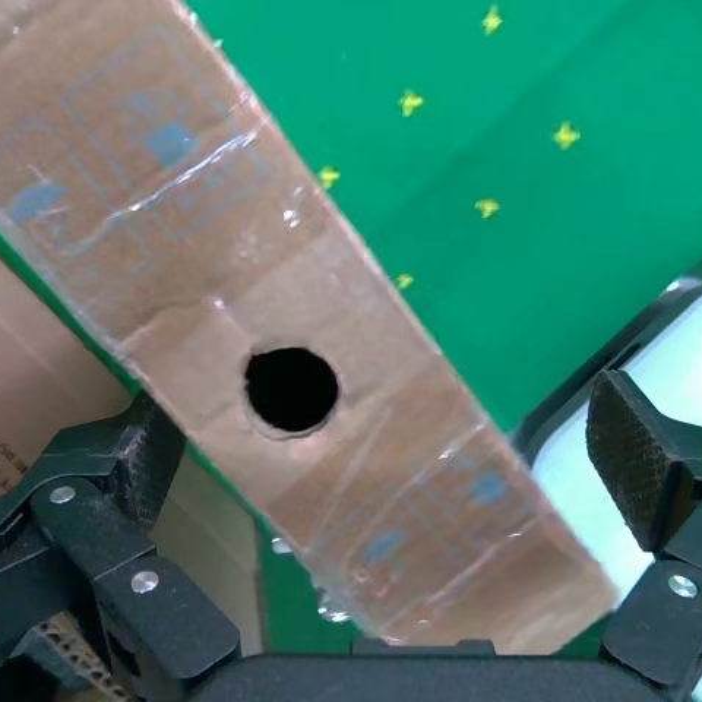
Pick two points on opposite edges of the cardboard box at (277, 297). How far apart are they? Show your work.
Real size ≈ 5.3 cm
Edges: (162, 403), (351, 231)
Size in the image = √((351 - 162)² + (403 - 231)²) = 256 px
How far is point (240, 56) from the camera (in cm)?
32.5
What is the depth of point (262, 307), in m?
0.131
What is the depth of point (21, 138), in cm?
11.7
